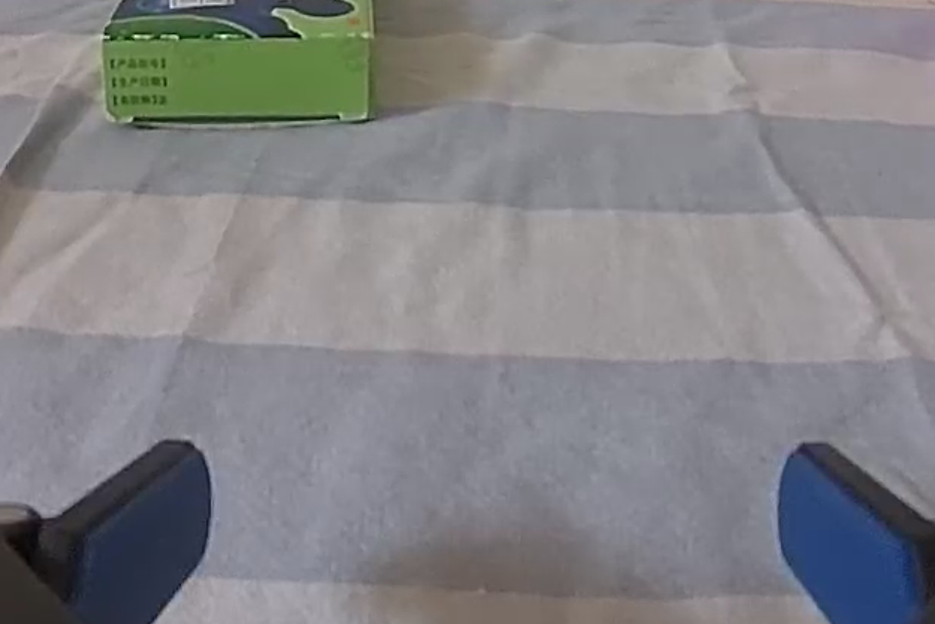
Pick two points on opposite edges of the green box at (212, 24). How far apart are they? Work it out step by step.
True size ≈ 7.9 cm
Opposite edges: (106, 25), (372, 23)
Size in pixels = √((372 - 106)² + (25 - 23)²) = 266 px
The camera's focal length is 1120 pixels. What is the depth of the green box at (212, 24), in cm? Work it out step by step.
Depth = focal length · true size / size in pixels = 1120 · 7.9 / 266 = 33.3 cm
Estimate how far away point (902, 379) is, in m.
0.22
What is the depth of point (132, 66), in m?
0.31
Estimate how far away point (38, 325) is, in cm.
23.4
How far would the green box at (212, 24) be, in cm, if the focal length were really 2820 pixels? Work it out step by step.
Depth = focal length · true size / size in pixels = 2820 · 7.9 / 266 = 83.8 cm
